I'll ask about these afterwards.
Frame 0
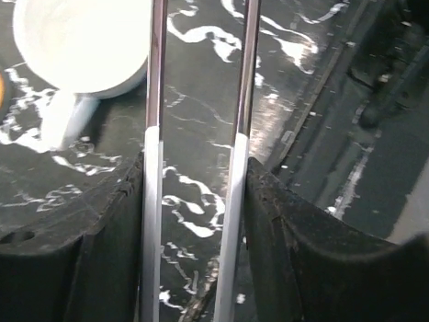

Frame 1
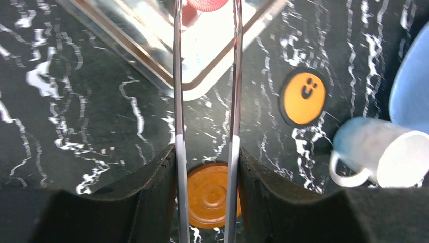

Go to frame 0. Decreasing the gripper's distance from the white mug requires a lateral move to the left.
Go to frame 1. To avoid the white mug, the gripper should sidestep left.
